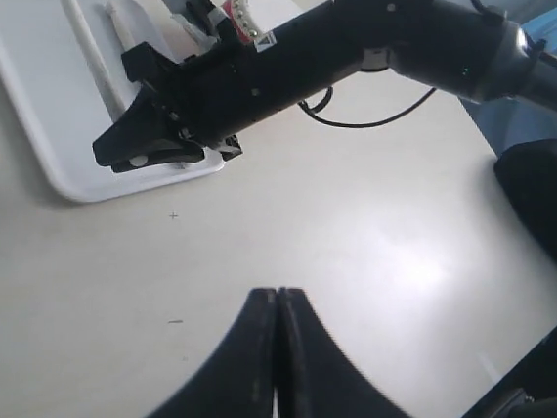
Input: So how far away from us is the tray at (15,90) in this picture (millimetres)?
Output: 446mm
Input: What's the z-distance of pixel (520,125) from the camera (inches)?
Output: 76.2in
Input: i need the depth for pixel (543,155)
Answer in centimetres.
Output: 84.4cm
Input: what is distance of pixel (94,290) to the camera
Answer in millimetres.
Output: 401mm
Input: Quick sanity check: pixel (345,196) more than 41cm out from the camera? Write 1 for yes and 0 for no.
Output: 1
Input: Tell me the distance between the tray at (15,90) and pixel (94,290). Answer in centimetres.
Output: 20.4cm
